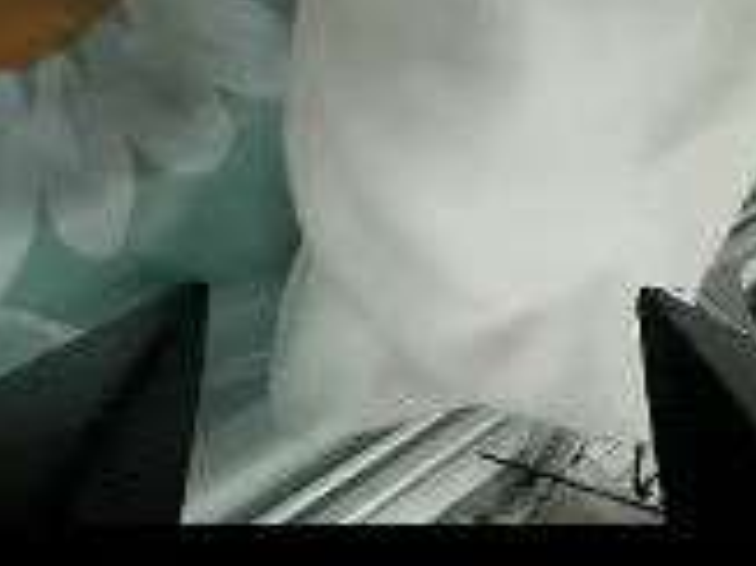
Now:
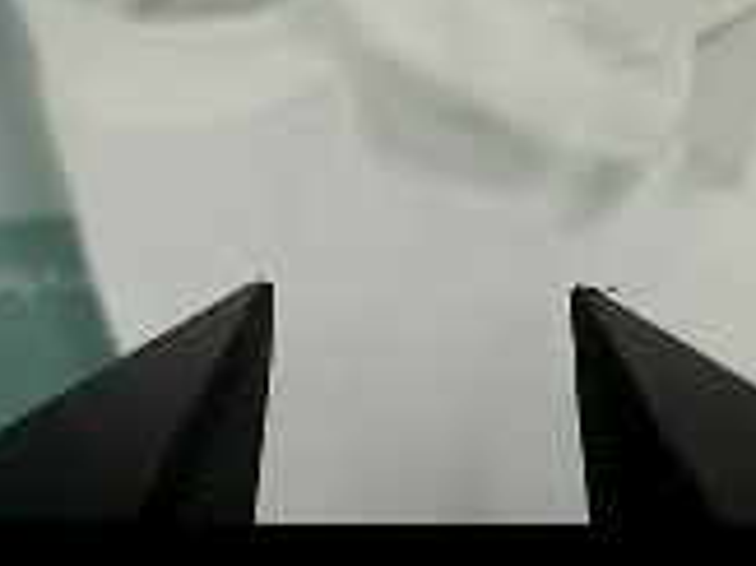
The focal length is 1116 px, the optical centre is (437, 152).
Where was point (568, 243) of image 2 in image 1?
out of view
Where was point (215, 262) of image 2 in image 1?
out of view
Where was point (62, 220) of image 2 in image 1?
out of view
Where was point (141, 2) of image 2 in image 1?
out of view
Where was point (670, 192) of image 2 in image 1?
out of view
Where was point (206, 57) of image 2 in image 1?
out of view
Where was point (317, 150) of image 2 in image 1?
out of view
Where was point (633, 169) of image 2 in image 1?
out of view
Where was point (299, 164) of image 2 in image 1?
out of view
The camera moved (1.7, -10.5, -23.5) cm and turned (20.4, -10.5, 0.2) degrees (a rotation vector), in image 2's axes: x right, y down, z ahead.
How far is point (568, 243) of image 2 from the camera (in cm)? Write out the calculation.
Same point in image 1: out of view, so can't triangulate
Depth ≈ 37.7 cm
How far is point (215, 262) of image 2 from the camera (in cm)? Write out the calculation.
Same point in image 1: out of view, so can't triangulate
Depth ≈ 29.7 cm
